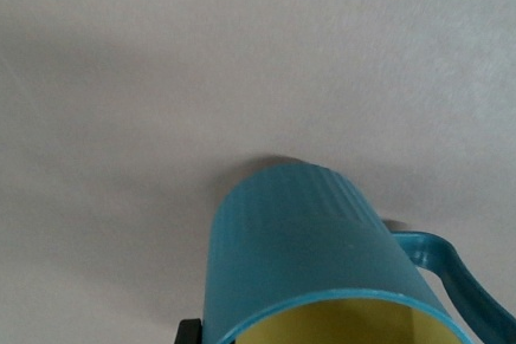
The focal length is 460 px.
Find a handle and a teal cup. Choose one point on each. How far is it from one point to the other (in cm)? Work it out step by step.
Handle: pixel (430, 252), depth ≈ 20.4 cm
Teal cup: pixel (320, 294), depth ≈ 12.3 cm
Offset across the image ≈ 6.4 cm
Depth offset = 20.4 - 12.3 = 8.1 cm
Total distance = √(offset across the image² + depth offset²) = √(6.4² + 8.1²) = 10.3 cm
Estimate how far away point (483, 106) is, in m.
0.205
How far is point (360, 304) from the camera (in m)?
0.210
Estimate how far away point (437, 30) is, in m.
0.197
